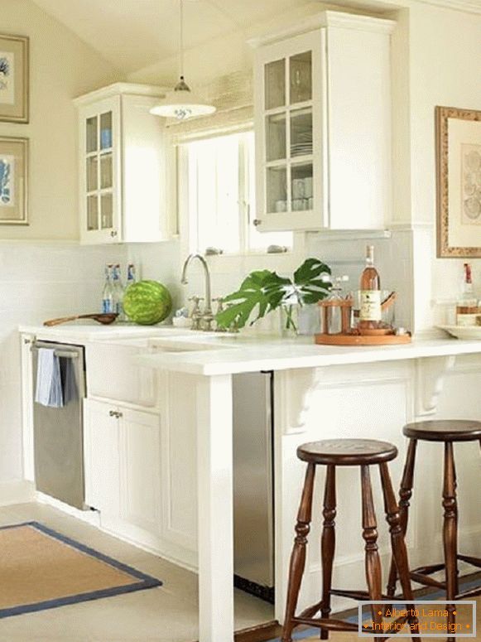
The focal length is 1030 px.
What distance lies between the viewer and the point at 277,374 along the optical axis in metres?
3.61

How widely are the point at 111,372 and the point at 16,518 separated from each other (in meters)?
1.10

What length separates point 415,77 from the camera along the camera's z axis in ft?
13.6

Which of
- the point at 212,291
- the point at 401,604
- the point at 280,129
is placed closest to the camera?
the point at 401,604

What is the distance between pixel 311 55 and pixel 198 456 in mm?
1679

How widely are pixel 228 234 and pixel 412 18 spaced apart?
159 cm

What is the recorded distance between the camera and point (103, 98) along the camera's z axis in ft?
18.6

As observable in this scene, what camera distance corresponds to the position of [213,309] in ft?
17.4

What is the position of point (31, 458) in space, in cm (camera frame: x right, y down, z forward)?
(-116, 76, 568)

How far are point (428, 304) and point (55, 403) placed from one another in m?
2.02

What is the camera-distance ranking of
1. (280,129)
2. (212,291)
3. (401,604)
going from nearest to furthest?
1. (401,604)
2. (280,129)
3. (212,291)

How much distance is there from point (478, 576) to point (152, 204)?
2.65 m

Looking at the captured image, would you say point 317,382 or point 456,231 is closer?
point 317,382

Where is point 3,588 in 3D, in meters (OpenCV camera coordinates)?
(-0.94, 1.06, 4.08)

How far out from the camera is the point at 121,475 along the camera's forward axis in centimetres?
467

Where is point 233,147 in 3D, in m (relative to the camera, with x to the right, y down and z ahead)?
(-0.03, -0.87, 5.20)

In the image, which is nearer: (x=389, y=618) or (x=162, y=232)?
(x=389, y=618)

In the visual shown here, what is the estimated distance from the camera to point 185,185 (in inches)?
218

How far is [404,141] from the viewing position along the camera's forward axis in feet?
13.6

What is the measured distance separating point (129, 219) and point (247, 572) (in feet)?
7.67

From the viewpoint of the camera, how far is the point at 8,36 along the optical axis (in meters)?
5.66

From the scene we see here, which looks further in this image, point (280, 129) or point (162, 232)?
point (162, 232)

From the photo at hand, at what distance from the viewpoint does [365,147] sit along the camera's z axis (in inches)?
162
